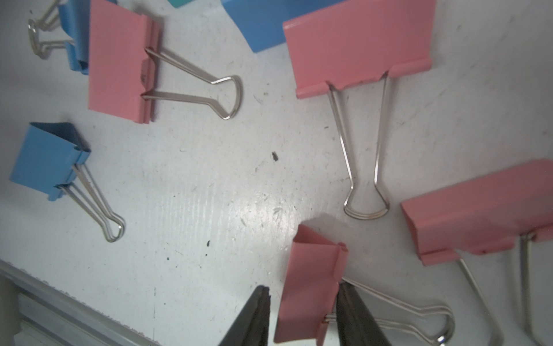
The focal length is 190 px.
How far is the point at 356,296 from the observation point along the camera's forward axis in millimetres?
80

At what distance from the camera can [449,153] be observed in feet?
0.24

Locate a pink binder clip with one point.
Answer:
(311,270)

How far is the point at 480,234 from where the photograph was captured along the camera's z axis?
0.233 ft

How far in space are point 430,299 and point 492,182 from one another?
5.0 cm

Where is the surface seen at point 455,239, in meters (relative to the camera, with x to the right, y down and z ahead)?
(0.063, 0.021, 0.073)

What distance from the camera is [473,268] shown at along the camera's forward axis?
0.08 meters

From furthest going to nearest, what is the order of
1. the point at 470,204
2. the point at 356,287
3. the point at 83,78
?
1. the point at 83,78
2. the point at 356,287
3. the point at 470,204

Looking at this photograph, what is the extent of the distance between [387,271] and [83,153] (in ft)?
0.62

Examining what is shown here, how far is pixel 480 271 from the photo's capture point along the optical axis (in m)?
0.08

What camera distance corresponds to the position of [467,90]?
0.228 ft

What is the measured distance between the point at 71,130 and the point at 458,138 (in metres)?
0.21

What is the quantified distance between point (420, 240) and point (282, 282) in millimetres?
67

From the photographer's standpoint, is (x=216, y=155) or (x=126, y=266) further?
(x=126, y=266)

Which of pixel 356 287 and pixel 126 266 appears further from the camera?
pixel 126 266

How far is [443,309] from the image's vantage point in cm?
8.2

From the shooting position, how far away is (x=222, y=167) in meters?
0.10

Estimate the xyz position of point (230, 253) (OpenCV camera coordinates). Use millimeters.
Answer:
(-33, 38, 109)
